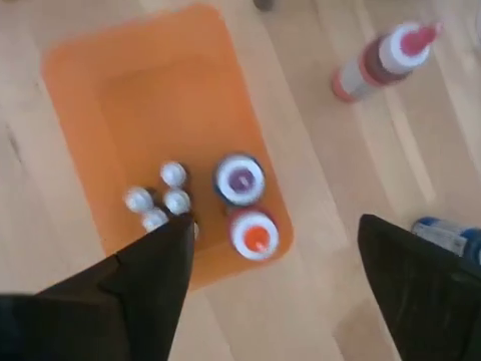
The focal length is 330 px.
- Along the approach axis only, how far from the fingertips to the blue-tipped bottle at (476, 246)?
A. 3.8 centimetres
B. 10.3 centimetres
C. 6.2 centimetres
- B
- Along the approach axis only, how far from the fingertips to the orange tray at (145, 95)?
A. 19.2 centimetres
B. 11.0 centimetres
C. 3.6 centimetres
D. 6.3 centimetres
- A
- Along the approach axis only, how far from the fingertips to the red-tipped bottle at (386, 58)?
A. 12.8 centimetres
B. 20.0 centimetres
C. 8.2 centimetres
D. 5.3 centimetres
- A
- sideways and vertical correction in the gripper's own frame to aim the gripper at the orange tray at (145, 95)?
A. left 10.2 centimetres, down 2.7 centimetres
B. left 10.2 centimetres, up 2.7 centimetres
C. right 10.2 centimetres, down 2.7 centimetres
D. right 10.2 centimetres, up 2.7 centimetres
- B
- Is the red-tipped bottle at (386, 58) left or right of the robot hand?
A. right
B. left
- A
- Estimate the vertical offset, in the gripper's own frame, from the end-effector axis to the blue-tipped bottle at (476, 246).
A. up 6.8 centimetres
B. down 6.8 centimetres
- B
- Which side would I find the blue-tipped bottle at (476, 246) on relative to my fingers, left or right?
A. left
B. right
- B
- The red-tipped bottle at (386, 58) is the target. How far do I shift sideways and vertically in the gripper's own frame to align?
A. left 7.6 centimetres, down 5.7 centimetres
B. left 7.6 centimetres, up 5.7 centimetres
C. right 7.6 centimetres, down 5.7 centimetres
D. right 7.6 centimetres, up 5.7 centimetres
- D
